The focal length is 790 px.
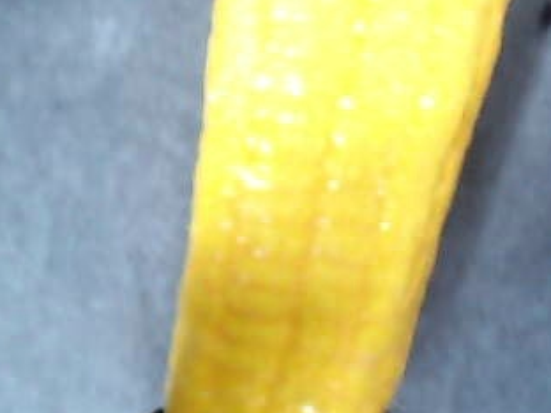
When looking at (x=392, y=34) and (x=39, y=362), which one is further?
(x=39, y=362)

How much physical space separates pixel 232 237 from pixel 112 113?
0.053 m

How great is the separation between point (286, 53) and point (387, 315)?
3.6 centimetres

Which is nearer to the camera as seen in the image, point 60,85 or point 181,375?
point 181,375

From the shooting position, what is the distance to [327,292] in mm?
103

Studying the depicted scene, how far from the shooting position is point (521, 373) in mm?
137

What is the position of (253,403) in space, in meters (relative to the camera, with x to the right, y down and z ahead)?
(-0.003, 0.026, 0.105)

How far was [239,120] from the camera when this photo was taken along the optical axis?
4.03 inches

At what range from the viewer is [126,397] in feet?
0.490

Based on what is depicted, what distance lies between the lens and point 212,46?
0.110 metres

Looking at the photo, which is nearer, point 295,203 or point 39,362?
point 295,203

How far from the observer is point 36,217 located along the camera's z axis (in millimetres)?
150

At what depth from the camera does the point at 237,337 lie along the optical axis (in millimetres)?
104

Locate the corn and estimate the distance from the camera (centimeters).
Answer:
[318, 262], 10.2 centimeters

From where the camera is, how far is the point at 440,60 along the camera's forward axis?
0.101 metres

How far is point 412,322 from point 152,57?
0.068 meters

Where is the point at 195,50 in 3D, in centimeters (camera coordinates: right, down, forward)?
(-1.4, -2.7, 14.3)

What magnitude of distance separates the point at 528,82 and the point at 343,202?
5.0 cm
